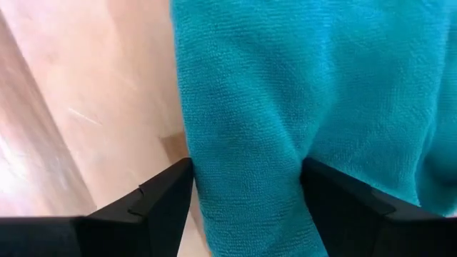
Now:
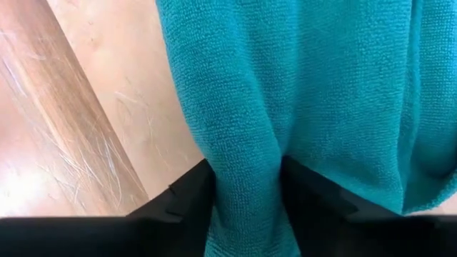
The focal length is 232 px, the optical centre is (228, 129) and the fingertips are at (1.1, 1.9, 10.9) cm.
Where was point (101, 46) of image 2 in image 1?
[56, 63]
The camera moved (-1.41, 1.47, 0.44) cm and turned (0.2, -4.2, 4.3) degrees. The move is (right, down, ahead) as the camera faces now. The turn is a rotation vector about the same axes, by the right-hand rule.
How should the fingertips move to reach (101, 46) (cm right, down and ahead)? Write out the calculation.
Same point in image 1: (56, 63)
Lens distortion: small
Corrected for the turn = (56, 63) rotated by (-0.2, 4.2, -4.3) degrees = (77, 79)
Shift in y = 79 - 46 = 33 px
Pixels from centre = 79 - 129 = -50 px
Depth = (focal length × move down - pixels from centre × move ahead) / shift = (232 × 1.47 - (-50) × 0.44) / 33 = (341.04 - (-22)) / 33 = 363.04 / 33 = 11.0 cm
Right of the camera = (x - centre x) × depth / focal length = (101 - 228) × 11.0 / 232 = -6.0 cm
Down from the camera = (y - centre y) × depth / focal length = (46 - 129) × 11.0 / 232 = -3.9 cm
Offset = (right, down, depth) - fingertips = (-6.0, -3.9, 11.0) - (1.1, 1.9, 10.9) = (-7.1, -5.8, 0.1) cm
Between the fingers? no
